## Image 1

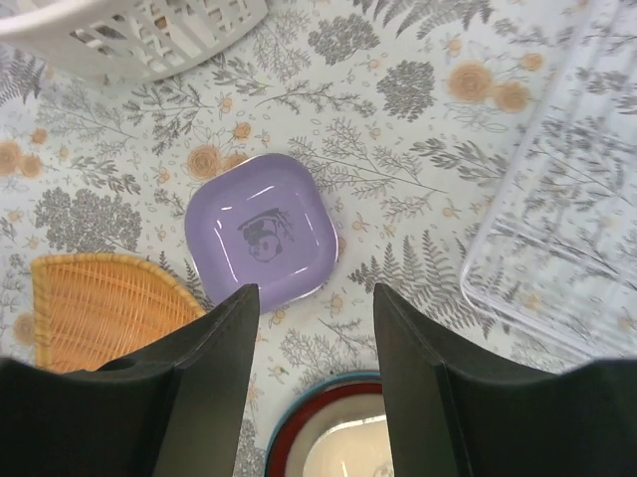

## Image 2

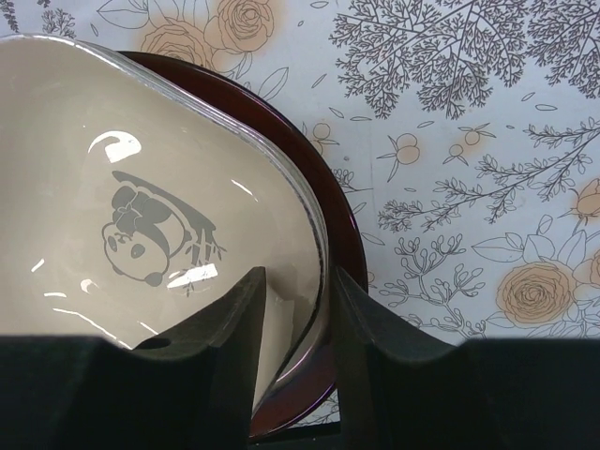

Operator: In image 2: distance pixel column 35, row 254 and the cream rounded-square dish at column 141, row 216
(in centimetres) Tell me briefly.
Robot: Somewhere around 5.6 cm.
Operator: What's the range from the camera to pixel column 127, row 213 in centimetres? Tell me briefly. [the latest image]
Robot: About 15.7 cm.
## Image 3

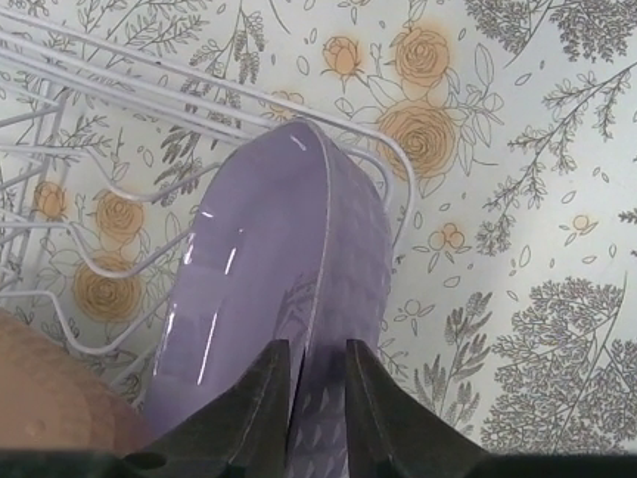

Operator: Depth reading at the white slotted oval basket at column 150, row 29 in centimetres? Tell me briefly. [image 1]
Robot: It's roughly 35.0 cm from the lens.
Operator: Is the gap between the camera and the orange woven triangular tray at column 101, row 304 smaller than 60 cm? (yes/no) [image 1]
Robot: Yes
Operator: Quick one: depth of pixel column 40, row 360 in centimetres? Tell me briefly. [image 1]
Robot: It's about 42.3 cm away.
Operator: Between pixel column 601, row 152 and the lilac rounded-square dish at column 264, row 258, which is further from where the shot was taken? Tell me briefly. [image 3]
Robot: The more distant is pixel column 601, row 152.
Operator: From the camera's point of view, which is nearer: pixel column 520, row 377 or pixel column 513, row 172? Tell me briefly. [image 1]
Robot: Pixel column 520, row 377 is nearer.
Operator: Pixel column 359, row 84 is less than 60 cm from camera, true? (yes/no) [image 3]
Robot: Yes
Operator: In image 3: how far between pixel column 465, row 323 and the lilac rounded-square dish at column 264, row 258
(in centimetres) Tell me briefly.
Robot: That's roughly 11.8 cm.
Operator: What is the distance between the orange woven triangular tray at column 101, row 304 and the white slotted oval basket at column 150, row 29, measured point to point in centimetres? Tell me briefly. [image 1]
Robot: It's about 29.3 cm.
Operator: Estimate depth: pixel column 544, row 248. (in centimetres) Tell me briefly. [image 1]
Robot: That's 35.4 cm.
